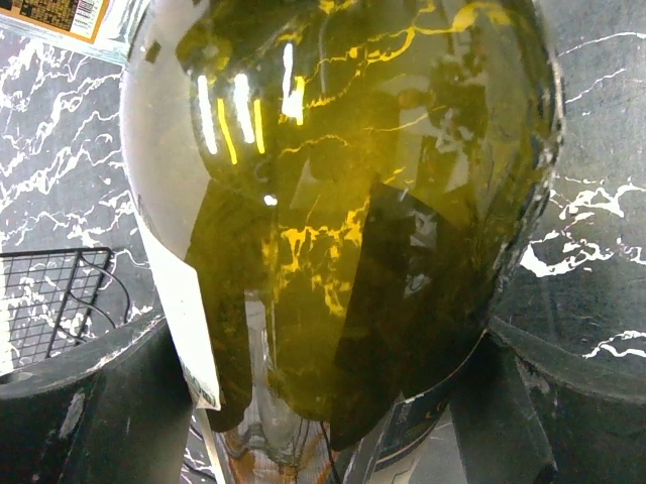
1. What depth would a depth sensor at the camera report for the spot at 585,80? Roughly is fine.
18 cm
2. Judging from the image, how far is the spot at 61,52 from the spot at 85,327? Roughly is fine.
27 cm
3. Given the spot at 235,383 and the spot at 85,327, return the one farther from the camera.
the spot at 85,327
4. Who is nearer to the camera, the spot at 492,387 or the spot at 458,297?
the spot at 458,297
5. Depth of the spot at 61,52 from the viewer? Roughly is fine.
44 cm
6. How far from the camera would you say the spot at 445,296 is? Roughly is fine.
7 cm
